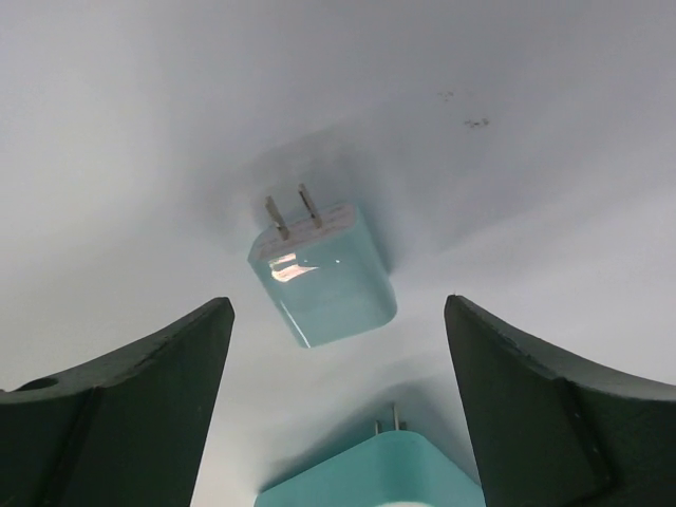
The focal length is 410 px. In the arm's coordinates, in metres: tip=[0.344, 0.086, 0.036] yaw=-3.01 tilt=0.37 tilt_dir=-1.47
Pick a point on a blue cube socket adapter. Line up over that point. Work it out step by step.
Blue cube socket adapter: pixel (318, 264)
Spot straight below the gripper: (336, 301)
Error right in the image ≈ -0.006 m
Error up in the image ≈ 0.016 m
Image right, in the arm's axes = (cos(yaw), sin(yaw)) = (cos(-3.01), sin(-3.01)) = (-0.991, -0.131)
Image up, in the arm's axes = (-sin(yaw), cos(yaw)) = (0.131, -0.991)
Move = error right × image right + error up × image up = -0.006 × (-0.991, -0.131) + 0.016 × (0.131, -0.991) = (0.008, -0.015) m
New position = tip + move = (0.344, 0.086) + (0.008, -0.015) = (0.352, 0.071) m
Distance to move = √(0.008² + (-0.015)²) = 0.017 m
Lined up to begin with (within 0.02 m)? 0.017 < 0.02, so yes
